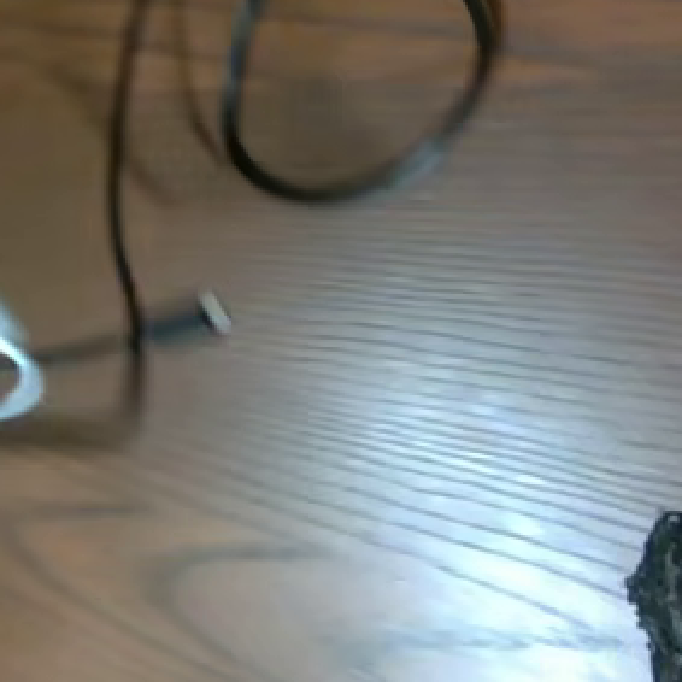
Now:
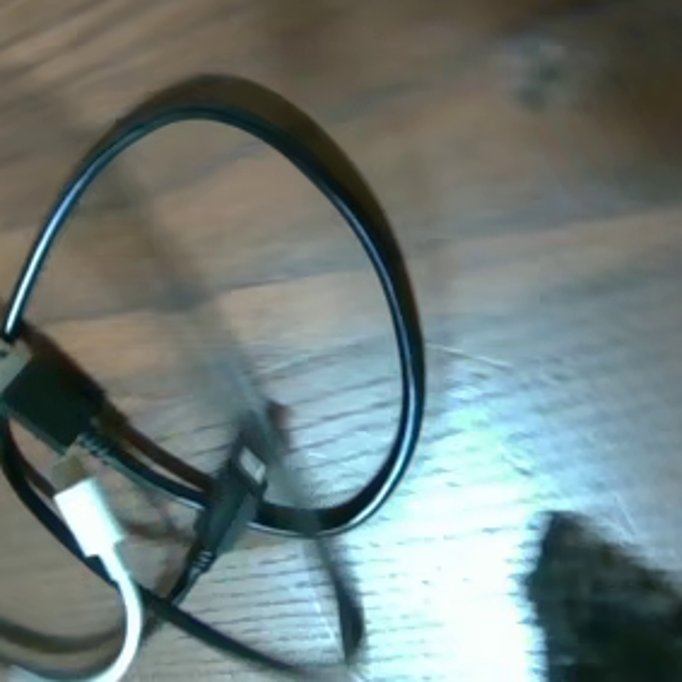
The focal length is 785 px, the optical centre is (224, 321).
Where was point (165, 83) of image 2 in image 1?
out of view
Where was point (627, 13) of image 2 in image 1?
out of view
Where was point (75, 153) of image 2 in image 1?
out of view
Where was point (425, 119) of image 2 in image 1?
out of view
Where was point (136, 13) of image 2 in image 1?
out of view
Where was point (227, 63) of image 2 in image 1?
out of view
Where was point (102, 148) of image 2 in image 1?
out of view
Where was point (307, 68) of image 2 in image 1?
out of view
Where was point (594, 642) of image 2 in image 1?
on the gripper
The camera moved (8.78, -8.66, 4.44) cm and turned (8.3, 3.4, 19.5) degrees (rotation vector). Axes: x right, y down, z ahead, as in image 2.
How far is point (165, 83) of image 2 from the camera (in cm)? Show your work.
Same point in image 1: out of view, so can't triangulate
Estimated depth ≈ 16.7 cm
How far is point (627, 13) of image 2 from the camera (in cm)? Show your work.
Same point in image 1: out of view, so can't triangulate
Estimated depth ≈ 13.4 cm
